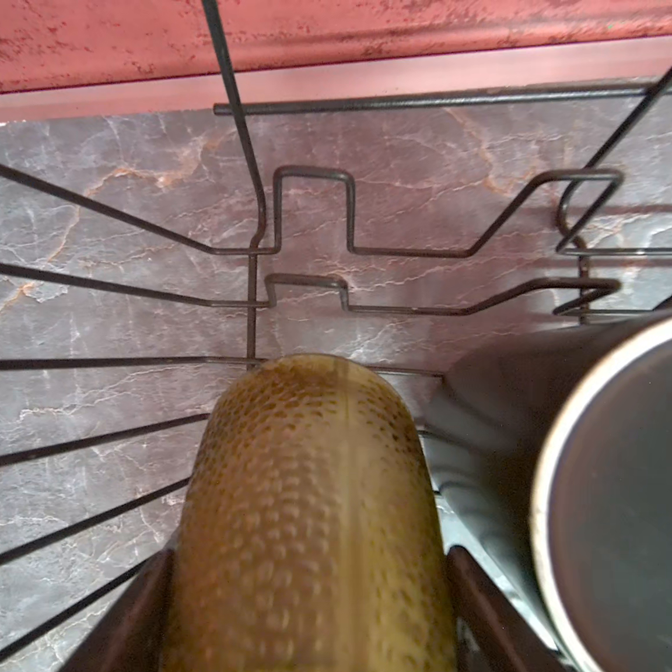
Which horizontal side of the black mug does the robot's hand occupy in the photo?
left

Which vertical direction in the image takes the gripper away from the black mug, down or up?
down

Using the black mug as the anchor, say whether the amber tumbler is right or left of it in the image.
left

